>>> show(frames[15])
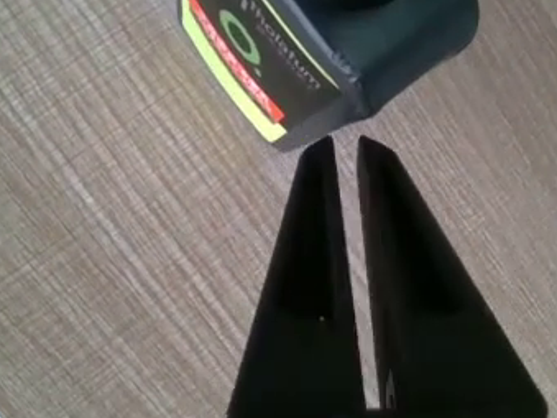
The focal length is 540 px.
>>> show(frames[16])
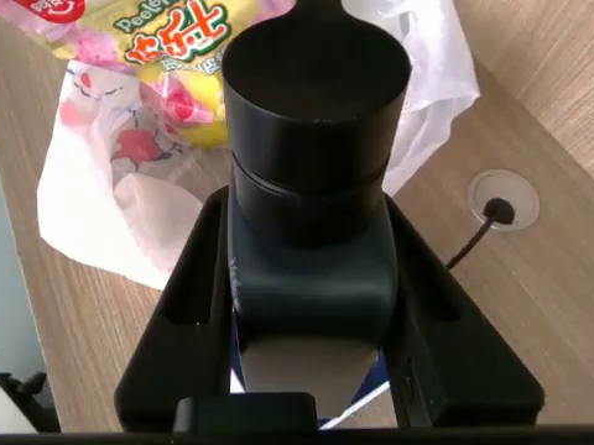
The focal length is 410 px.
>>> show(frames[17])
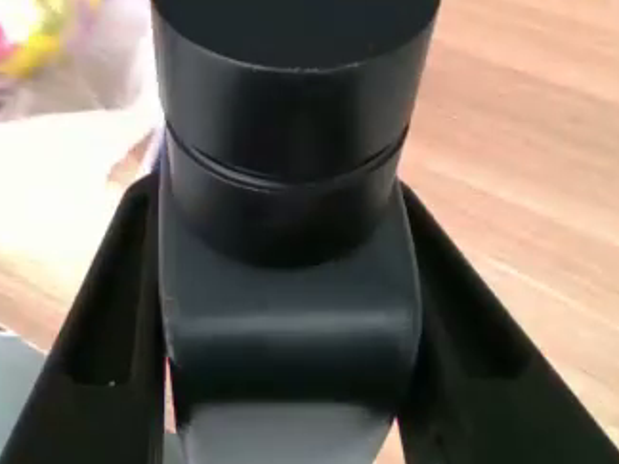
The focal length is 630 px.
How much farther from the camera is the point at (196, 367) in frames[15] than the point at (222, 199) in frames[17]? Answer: 12.5 centimetres
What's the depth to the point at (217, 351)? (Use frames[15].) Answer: approx. 20.0 centimetres
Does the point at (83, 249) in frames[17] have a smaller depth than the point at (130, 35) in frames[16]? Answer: no
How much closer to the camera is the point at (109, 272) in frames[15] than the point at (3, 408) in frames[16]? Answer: 57.8 centimetres
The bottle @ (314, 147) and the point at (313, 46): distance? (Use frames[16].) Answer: approx. 2.0 centimetres
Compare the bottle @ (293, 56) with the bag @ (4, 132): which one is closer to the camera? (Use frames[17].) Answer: the bottle
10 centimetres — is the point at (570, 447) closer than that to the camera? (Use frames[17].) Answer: yes
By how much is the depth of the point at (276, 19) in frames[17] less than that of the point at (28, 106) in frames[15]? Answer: 12.3 centimetres
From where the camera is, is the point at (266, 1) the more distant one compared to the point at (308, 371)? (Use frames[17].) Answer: no
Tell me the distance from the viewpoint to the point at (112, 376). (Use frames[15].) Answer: approx. 19.4 centimetres
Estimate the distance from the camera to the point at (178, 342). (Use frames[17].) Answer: approx. 8.0 centimetres
